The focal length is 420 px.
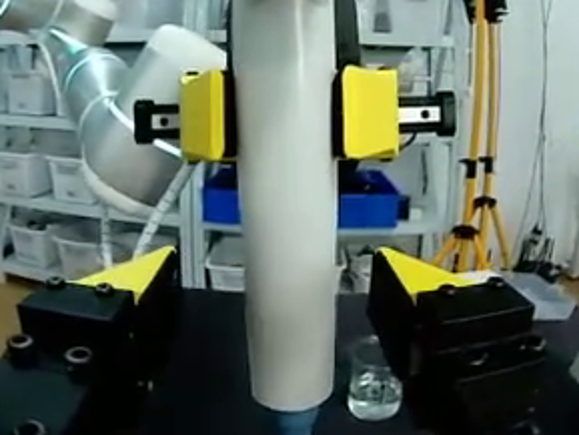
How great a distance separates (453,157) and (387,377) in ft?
5.112

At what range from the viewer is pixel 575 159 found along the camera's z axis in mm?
2345

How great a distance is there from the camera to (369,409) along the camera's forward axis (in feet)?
1.395

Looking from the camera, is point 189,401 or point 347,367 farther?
point 347,367

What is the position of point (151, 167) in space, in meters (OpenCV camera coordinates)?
(-0.120, -0.040, 0.352)

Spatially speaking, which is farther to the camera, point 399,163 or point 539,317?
point 399,163

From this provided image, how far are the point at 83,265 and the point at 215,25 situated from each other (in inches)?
54.44

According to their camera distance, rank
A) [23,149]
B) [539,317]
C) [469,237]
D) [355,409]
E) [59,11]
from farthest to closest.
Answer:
[23,149] → [469,237] → [539,317] → [59,11] → [355,409]

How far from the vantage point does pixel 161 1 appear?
1.735 m

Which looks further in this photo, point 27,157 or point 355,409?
point 27,157

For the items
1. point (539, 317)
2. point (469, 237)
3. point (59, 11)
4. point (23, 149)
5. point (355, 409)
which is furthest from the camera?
point (23, 149)

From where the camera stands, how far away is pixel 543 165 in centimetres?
234.4

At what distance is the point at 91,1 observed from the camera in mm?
564

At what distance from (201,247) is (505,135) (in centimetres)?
184.4

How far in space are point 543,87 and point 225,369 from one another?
256.3 centimetres

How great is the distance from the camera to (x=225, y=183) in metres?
2.095

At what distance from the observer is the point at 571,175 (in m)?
2.373

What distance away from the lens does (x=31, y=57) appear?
208.8 cm

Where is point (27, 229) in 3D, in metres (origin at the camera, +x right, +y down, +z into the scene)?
(-1.407, 0.151, 1.994)

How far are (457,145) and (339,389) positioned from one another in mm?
1519

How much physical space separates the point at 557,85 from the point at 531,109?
0.268m

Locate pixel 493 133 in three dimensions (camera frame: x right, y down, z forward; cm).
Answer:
(102.1, -36.8, 190.6)

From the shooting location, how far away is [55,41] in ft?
1.762
